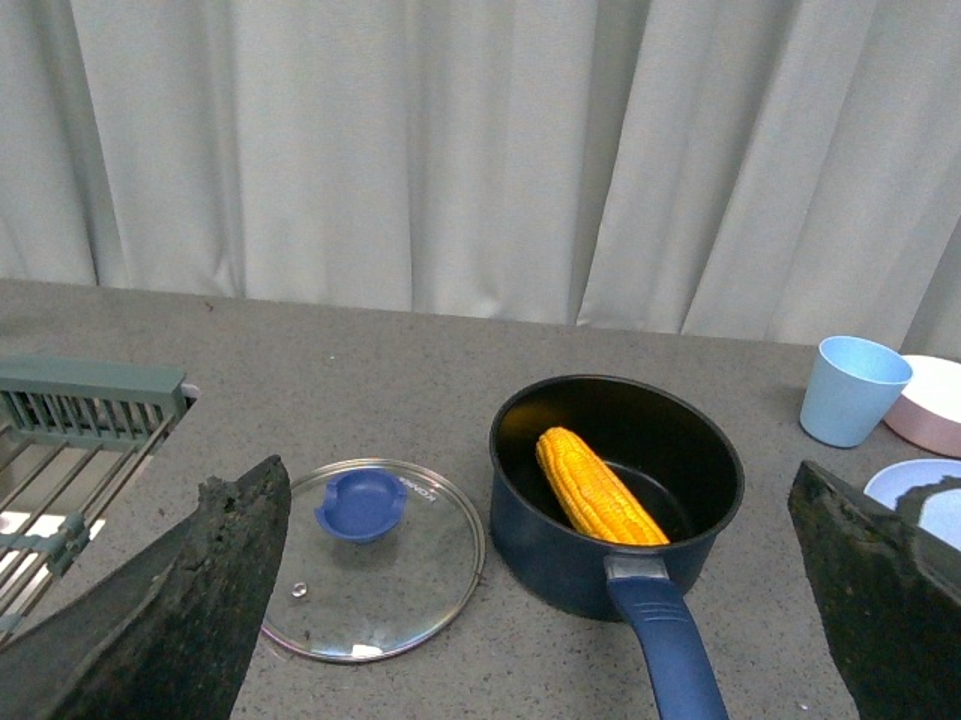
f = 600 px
What lateral offset do the fingertips have to make up to be aligned with the corn @ (602,509)? Probably 7.0 centimetres right.
I need to line up with the pot @ (662,446). How far sideways? Probably 13.5 centimetres right.
How much distance separates the camera from the pot @ (662,446)? About 47.6 centimetres from the camera.
